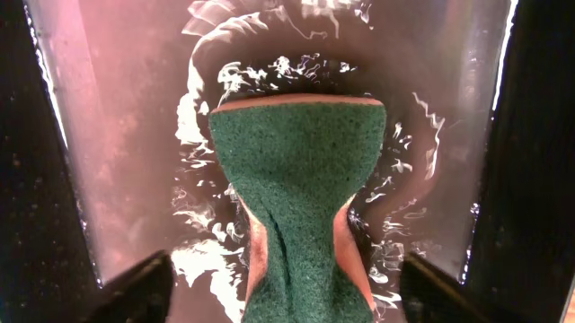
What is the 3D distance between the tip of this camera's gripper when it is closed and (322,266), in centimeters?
1.3

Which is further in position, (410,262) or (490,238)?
(490,238)

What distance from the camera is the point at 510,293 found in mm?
107

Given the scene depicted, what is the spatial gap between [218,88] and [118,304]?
0.254ft

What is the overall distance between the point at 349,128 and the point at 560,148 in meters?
0.063

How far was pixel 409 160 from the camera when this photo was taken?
0.383 ft

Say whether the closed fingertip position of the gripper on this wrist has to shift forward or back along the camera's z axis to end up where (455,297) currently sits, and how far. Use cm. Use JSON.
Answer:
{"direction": "back", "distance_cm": 3.2}

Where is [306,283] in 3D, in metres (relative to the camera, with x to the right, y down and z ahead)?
(0.007, 0.041, 0.097)

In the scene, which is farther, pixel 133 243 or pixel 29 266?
pixel 133 243

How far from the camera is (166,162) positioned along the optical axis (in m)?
0.122

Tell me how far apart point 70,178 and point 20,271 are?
0.125ft

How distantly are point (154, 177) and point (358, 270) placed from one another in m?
0.092

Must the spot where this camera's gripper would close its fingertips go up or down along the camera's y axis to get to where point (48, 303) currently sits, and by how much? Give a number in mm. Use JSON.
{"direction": "down", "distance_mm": 23}

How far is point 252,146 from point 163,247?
77 mm

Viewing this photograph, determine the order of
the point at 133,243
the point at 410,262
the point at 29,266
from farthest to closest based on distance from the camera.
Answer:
the point at 133,243 → the point at 29,266 → the point at 410,262

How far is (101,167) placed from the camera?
124mm

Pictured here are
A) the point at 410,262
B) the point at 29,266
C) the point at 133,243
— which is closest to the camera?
the point at 410,262

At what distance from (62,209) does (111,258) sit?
0.033 meters

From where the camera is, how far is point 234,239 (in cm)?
13.1

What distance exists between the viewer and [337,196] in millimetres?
93

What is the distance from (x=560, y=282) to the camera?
0.089 metres

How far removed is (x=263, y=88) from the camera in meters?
0.111

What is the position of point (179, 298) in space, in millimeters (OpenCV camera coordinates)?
(-52, 68, 142)

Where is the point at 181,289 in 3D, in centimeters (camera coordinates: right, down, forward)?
(-5.0, 6.3, 14.1)

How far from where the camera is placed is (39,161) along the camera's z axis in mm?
112

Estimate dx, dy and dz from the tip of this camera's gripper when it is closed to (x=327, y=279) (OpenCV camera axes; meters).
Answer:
(0.015, 0.005, 0.003)

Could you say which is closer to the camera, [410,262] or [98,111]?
[410,262]
